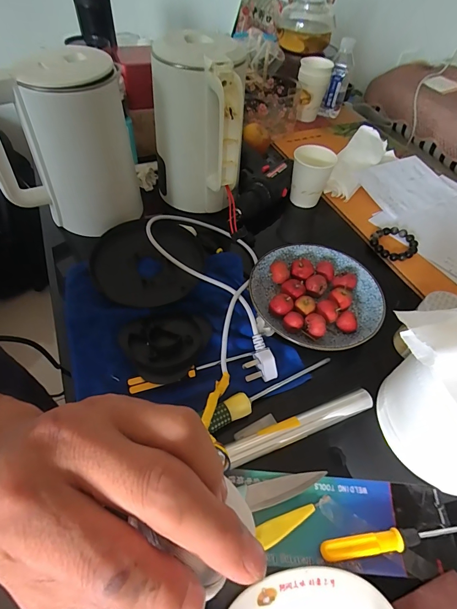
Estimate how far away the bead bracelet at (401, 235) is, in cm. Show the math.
Edge pixels: (369, 244), (418, 244)
Physical span ≈ 8.1 cm
Apparent span = 418 − 369 = 49 px
Focal length ≈ 340 px
Distance = focal length × physical span / apparent span = 340 × 8.1 / 49 = 56.2 cm
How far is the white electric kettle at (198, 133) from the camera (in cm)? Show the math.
Edge pixels: (198, 30), (198, 214)
Physical span ≈ 27.9 cm
Apparent span = 214 − 30 = 184 px
Distance = focal length × physical span / apparent span = 340 × 27.9 / 184 = 51.6 cm
